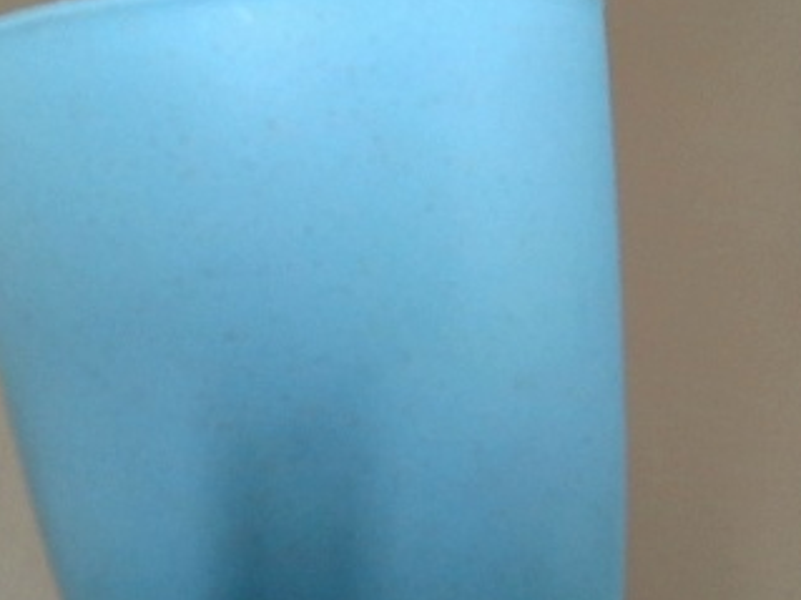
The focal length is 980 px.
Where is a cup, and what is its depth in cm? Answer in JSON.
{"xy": [300, 415], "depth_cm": 8.8}
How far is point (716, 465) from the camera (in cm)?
51.9
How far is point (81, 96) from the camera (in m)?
0.080
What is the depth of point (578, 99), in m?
0.095
